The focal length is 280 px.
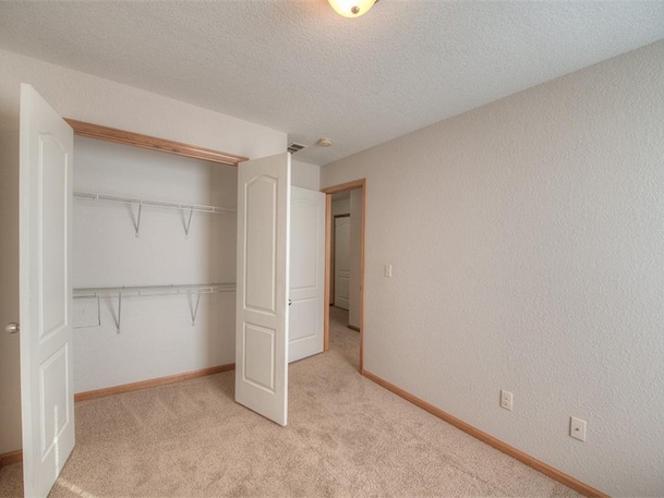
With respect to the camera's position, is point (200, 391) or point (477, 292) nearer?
point (477, 292)

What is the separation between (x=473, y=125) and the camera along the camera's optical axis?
7.11 feet

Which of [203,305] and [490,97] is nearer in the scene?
[490,97]

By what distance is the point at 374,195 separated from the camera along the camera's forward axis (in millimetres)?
2987

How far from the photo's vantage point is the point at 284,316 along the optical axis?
2.11 m

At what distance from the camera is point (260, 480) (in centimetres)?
164

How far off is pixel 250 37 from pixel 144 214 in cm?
192

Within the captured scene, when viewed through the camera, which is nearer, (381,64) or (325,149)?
(381,64)

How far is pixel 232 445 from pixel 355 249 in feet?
11.4

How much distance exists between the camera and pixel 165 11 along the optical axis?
4.37 ft

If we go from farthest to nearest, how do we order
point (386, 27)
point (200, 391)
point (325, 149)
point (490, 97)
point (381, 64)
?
point (325, 149), point (200, 391), point (490, 97), point (381, 64), point (386, 27)

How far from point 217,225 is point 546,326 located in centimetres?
294

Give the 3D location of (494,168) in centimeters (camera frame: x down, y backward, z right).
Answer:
(-58, -205, 116)

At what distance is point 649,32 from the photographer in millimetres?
1390

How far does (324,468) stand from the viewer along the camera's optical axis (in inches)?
68.5

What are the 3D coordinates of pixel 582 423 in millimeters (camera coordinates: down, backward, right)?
(998, -1643, 1434)

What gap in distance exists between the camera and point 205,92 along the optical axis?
80.3 inches

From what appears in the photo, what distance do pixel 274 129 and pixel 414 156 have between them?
1329mm

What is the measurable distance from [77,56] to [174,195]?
50.1 inches

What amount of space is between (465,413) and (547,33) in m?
2.44

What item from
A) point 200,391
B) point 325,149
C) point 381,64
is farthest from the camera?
point 325,149

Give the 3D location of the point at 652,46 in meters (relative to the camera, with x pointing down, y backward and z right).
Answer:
(-1.02, -1.45, 1.62)

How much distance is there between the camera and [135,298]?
2.61 meters
